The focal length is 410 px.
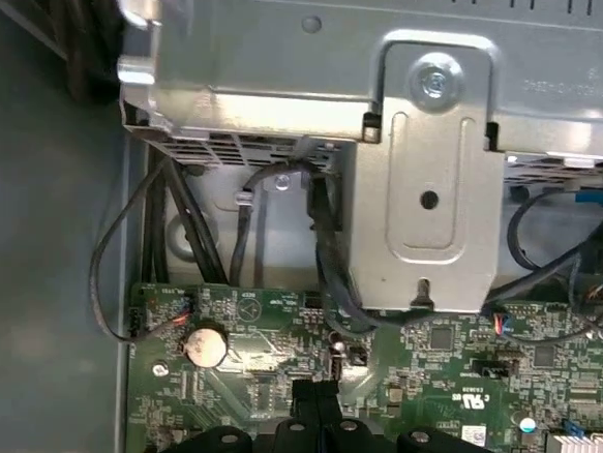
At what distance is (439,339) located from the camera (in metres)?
0.22

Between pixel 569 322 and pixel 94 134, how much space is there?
252mm

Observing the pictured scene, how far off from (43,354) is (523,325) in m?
0.22

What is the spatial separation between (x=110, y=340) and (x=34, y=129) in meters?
0.11

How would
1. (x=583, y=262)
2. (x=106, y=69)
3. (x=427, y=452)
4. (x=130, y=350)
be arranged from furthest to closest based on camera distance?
1. (x=130, y=350)
2. (x=583, y=262)
3. (x=106, y=69)
4. (x=427, y=452)

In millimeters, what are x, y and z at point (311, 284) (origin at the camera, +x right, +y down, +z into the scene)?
(6, 32, 223)

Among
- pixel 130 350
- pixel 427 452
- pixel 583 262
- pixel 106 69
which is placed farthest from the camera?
pixel 130 350

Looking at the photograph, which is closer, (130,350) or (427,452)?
(427,452)

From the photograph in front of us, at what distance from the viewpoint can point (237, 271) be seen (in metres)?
0.22

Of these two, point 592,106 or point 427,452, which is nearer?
point 427,452

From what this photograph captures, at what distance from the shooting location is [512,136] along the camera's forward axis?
13.6 cm

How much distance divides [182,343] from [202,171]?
9.1cm

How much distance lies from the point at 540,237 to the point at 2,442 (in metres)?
0.26

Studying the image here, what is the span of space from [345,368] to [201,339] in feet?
0.25

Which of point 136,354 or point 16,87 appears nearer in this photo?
point 16,87

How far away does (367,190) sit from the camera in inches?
5.11

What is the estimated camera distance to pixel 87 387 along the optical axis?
16.4 cm

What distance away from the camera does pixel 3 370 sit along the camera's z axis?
0.11 meters

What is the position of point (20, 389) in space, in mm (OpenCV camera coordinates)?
(-83, 48, 117)

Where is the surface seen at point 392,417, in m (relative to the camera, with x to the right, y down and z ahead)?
(0.048, 0.102, 0.216)

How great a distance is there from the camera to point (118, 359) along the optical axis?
198 millimetres

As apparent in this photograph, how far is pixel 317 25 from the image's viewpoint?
5.03 inches

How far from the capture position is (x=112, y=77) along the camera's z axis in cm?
13.0
